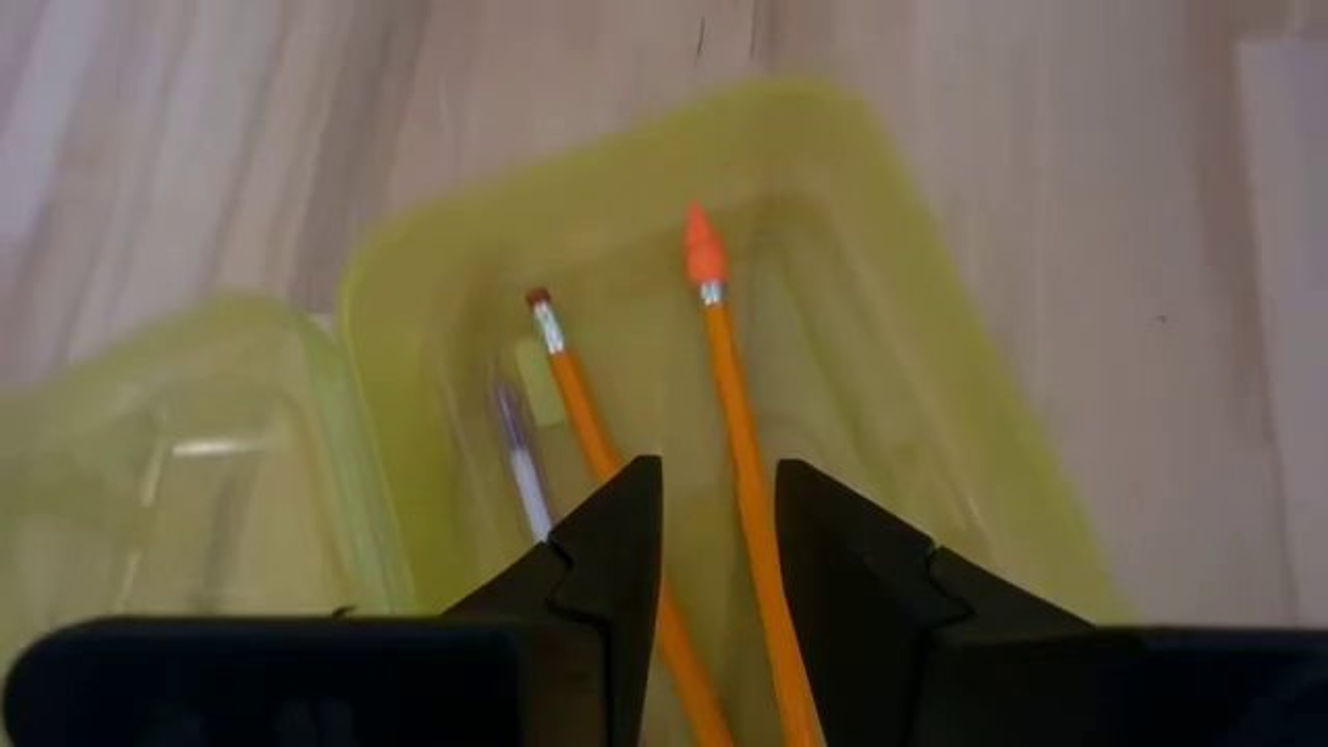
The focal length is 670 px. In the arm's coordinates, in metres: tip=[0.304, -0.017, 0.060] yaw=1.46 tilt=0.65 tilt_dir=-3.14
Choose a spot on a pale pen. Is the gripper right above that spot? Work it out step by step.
Pale pen: pixel (519, 451)
Where the gripper would land: (730, 531)
Offset right in the image ≈ -0.056 m
Offset up in the image ≈ 0.021 m
Image right, in the arm's axes = (cos(yaw), sin(yaw)) = (cos(1.46), sin(1.46)) = (0.111, 0.994)
Image up, in the arm's axes = (-sin(yaw), cos(yaw)) = (-0.994, 0.111)
Move = offset right · image right + offset up · image up = -0.056 · (0.111, 0.994) + 0.021 · (-0.994, 0.111) = (-0.027, -0.053) m
Target = tip + move = (0.304, -0.017) + (-0.027, -0.053) = (0.277, -0.070) m
Distance to move = √((-0.027)² + (-0.053)²) = 0.059 m
Lined up (within 0.02 m)? 0.059 ≥ 0.02, so no
